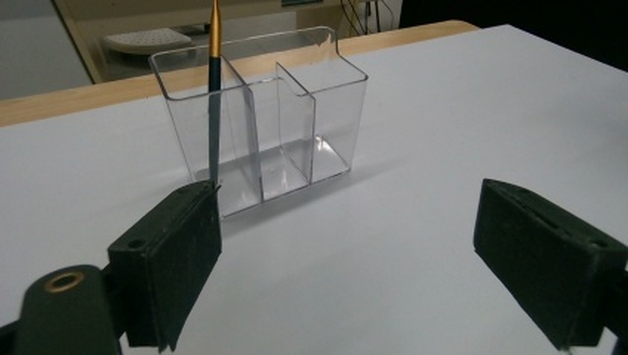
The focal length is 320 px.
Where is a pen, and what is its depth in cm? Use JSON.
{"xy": [212, 116], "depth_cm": 17.6}
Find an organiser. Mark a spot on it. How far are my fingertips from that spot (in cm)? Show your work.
Where the fingertips would meet: at (341, 198), depth ≈ 11.4 cm
Organiser: at (289, 99), depth ≈ 19.3 cm
Ahead = object depth - fingertip depth = 19.3 - 11.4 = 7.9 cm
Right of the fingertips ≈ -2.5 cm
Down from the fingertips ≈ -5.4 cm
Straight-line distance = √(ahead² + right² + down²) = √(7.9² + (-2.5)² + (-5.4)²) = 9.9 cm
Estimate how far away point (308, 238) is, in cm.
22.4
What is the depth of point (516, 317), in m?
0.189
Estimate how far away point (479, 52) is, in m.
0.468
